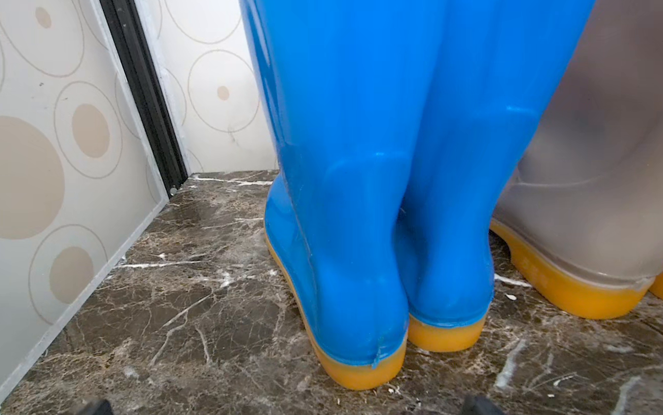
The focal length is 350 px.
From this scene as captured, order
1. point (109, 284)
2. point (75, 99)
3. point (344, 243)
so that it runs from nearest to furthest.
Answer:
point (344, 243), point (109, 284), point (75, 99)

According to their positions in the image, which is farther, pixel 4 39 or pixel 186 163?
pixel 186 163

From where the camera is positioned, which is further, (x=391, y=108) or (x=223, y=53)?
(x=223, y=53)

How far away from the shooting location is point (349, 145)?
0.124 meters

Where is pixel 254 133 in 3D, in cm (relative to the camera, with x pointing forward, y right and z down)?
(50.2, -11.6, -10.1)

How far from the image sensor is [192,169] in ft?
1.754

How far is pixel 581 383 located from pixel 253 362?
0.200 meters

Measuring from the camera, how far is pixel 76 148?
1.176 ft

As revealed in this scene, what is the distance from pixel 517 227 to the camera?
0.934 feet

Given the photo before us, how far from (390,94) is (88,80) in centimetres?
41.9

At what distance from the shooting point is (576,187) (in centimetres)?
23.7

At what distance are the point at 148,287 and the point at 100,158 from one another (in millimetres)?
194

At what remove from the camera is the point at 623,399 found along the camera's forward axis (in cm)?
21.1

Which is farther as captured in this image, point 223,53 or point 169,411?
point 223,53

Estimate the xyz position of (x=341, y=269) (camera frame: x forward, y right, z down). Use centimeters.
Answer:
(17.2, 0.4, 2.9)

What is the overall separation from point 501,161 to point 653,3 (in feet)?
0.302

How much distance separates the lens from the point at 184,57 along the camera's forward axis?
1.495 feet

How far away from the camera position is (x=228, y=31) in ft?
1.439

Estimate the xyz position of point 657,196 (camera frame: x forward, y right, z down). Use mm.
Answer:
(210, 172, -5)

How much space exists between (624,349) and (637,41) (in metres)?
0.168

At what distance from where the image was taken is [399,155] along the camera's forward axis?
0.132m

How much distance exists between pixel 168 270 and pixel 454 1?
0.304 m

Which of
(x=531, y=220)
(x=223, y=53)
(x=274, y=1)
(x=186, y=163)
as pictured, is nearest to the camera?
(x=274, y=1)
